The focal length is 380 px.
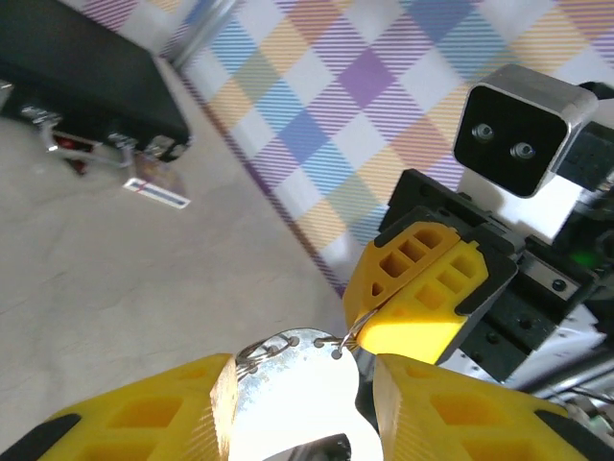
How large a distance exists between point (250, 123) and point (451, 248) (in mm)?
767

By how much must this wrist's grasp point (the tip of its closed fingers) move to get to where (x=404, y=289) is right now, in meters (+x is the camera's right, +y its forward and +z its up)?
(0.040, 0.057, 0.012)

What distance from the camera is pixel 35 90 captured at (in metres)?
0.374

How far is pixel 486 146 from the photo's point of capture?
164mm

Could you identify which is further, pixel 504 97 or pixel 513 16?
pixel 513 16

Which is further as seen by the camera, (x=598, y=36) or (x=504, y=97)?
(x=598, y=36)

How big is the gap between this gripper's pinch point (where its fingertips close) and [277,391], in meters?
0.049

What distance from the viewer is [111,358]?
32.4 centimetres

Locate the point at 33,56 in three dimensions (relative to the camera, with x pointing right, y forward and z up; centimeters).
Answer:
(-27.6, 38.3, 18.0)

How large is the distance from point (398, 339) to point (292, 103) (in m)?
0.753

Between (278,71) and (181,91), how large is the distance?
212 mm

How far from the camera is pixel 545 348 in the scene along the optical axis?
1.484 ft

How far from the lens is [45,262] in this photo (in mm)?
331

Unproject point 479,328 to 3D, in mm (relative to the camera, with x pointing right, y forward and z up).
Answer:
(91, 193, -50)

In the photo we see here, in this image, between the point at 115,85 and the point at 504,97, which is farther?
the point at 115,85

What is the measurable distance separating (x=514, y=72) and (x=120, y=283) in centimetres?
37.1

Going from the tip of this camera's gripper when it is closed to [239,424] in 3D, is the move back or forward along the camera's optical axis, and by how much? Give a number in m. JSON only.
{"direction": "forward", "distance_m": 0.036}

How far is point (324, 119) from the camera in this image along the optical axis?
2.634ft

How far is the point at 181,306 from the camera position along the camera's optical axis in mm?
423

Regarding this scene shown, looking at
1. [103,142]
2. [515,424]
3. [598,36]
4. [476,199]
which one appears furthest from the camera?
[598,36]

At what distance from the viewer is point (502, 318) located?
18.6 cm

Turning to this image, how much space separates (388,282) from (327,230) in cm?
68.6

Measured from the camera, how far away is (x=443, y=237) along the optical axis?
0.549ft

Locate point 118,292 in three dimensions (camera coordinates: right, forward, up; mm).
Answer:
(-181, 370, -60)

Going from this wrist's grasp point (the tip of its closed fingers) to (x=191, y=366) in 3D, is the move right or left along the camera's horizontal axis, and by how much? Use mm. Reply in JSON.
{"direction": "left", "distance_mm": 25}

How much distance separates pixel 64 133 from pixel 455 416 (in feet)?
1.603

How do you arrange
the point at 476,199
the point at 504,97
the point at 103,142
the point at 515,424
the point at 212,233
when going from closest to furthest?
the point at 515,424
the point at 504,97
the point at 476,199
the point at 103,142
the point at 212,233
